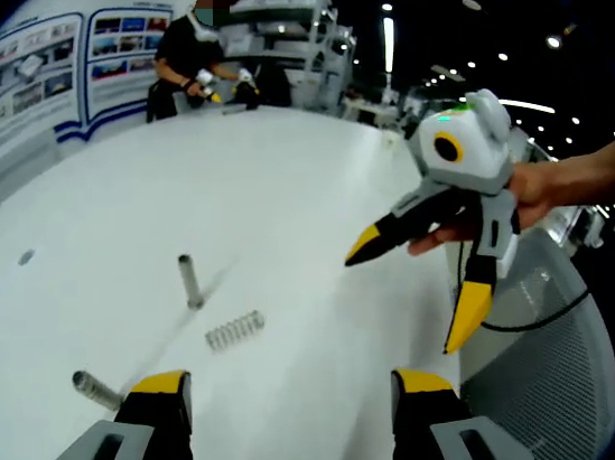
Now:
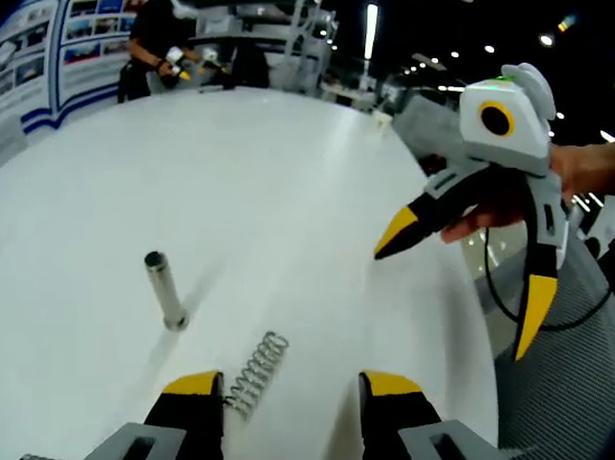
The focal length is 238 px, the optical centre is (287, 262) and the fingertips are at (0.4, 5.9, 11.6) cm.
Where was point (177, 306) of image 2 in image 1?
[197, 292]
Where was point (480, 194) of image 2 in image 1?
[439, 212]
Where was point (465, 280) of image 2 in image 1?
[443, 287]
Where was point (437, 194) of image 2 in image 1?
[399, 213]
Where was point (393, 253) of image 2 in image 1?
[360, 262]
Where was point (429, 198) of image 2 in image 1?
[392, 217]
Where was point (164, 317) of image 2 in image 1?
[187, 299]
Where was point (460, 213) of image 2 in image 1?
[426, 229]
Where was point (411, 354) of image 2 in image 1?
[381, 348]
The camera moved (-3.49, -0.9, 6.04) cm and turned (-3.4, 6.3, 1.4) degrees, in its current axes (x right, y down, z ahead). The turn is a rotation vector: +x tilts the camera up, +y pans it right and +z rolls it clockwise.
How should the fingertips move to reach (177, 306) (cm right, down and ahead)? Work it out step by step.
Same point in image 1: (197, 292)
Lens distortion: small
Without the rotation = (197, 292) rotated by (3.4, -6.3, -1.4) degrees = (167, 281)
Shift in y = 281 − 306 = -25 px
Pixels from centre = 281 − 262 = 19 px
Depth = (focal length × move down − pixels from centre × move ahead) ÷ shift = (238 × (-0.9) − 19 × 6.04) ÷ (-25) = (-214.2 − 114.76) ÷ (-25) = -328.96 ÷ (-25) = 13.2 cm
Right of the camera ≈ -6.7 cm
Down from the camera ≈ 2.6 cm
From the fingertips = (right, down, depth) − fingertips = (-6.7, 2.6, 13.2) − (0.4, 5.9, 11.6) = (-7.1, -3.3, 1.6) cm
Between the fingers? no
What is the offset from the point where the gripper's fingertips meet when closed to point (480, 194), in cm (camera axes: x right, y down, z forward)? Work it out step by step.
Same point in image 1: (439, 212)
Lens distortion: too large to triangulate
Estimated depth ≈ 14.1 cm
Right of the camera ≈ 15.7 cm
Down from the camera ≈ -5.6 cm
From the fingertips = (right, down, depth) − fingertips = (15.7, -5.6, 14.1) − (0.4, 5.9, 11.6) = (15.3, -11.5, 2.5) cm
Between the fingers? no
